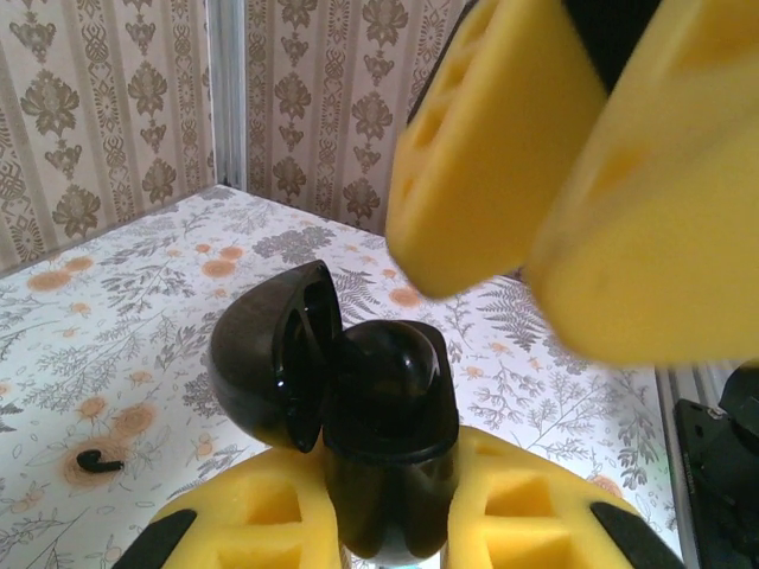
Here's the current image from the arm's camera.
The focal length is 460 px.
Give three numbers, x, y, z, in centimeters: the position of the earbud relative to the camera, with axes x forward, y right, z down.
(7.6, 0.1, 1.4)
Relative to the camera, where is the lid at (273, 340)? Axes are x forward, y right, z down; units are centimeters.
(7.5, -1.8, 0.9)
